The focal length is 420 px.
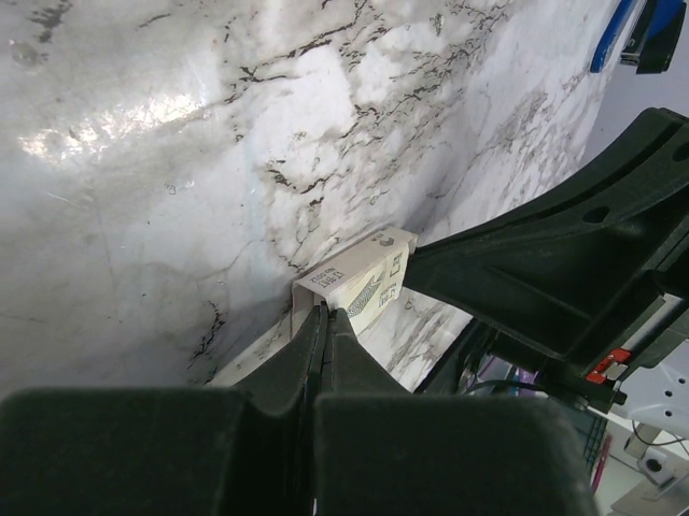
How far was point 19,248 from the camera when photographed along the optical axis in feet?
0.246

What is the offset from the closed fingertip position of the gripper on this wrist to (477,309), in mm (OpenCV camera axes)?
(65, 2, 42)

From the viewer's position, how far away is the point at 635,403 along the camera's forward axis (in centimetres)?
40.9

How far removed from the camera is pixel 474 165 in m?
0.250

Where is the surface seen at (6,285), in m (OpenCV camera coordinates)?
(-0.062, 0.004, 0.076)

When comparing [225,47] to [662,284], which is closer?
[225,47]

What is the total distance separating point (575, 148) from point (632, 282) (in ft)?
1.414

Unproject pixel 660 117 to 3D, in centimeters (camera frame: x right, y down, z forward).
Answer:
(12.0, -5.6, 16.0)

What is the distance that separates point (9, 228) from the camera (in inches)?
2.85

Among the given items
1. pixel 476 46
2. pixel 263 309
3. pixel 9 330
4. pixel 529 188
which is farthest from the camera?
pixel 529 188

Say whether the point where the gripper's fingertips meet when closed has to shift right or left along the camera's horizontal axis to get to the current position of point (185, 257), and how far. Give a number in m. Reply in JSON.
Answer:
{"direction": "left", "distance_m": 0.034}

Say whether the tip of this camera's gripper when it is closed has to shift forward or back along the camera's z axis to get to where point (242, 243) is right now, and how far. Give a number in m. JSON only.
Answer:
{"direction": "back", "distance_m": 0.029}

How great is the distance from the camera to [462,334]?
1.396 feet

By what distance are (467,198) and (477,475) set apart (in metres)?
0.252

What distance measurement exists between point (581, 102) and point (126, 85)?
48.1 centimetres

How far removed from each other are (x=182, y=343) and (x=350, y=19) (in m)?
0.103

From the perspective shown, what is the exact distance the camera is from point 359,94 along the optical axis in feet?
0.445

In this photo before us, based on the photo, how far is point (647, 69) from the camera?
1.283 ft

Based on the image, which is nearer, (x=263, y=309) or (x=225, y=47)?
(x=225, y=47)

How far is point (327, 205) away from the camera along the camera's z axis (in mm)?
147

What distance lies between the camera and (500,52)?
0.214 metres

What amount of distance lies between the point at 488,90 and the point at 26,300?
22.1cm

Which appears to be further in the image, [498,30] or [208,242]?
[498,30]

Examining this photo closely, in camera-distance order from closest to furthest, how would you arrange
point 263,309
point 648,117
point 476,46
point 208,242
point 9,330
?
point 9,330, point 208,242, point 263,309, point 648,117, point 476,46

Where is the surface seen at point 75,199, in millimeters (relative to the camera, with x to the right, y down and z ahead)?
(-52, -12, 79)

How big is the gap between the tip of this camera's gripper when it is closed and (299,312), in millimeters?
11

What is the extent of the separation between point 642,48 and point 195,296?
467mm
